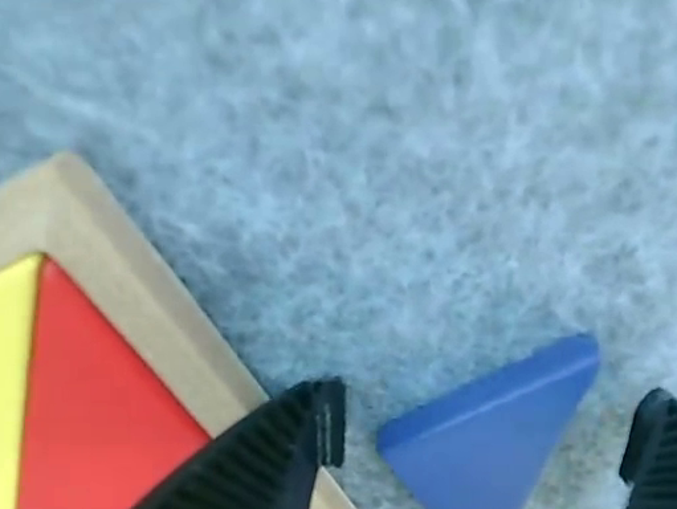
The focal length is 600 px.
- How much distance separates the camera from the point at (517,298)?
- around 4.2 inches
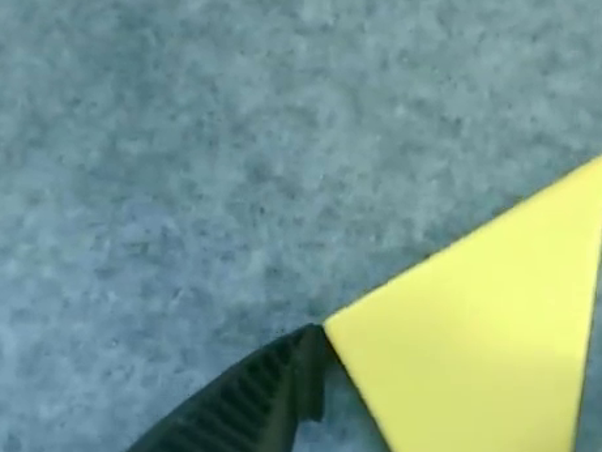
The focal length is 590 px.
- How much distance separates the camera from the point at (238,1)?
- around 5.8 inches
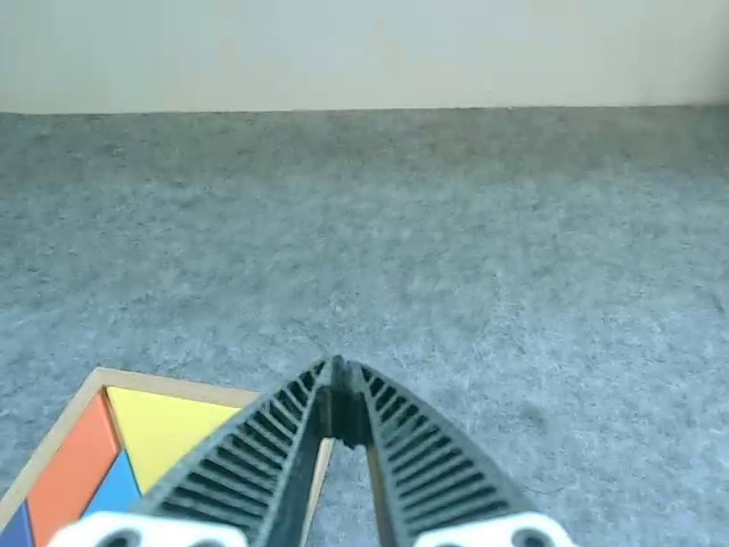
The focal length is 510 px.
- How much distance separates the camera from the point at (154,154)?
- around 15.8 inches
